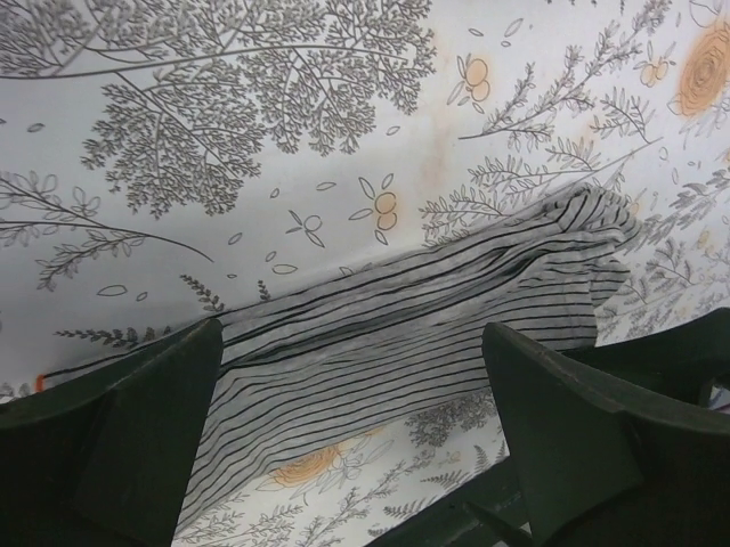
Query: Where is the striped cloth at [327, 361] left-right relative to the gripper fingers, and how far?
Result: 1 cm to the left
